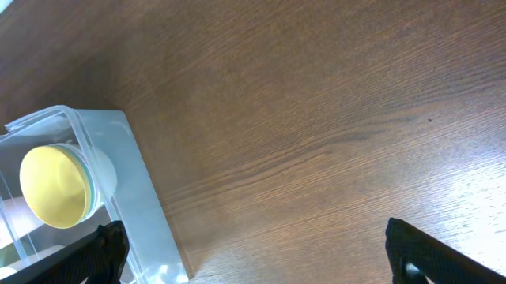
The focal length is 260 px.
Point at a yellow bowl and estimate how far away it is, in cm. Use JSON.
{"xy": [53, 178], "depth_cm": 35.6}
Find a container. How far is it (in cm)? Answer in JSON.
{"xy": [92, 132], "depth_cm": 30.8}
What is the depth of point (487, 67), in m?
0.255
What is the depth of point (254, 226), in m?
0.356
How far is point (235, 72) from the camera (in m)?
0.328
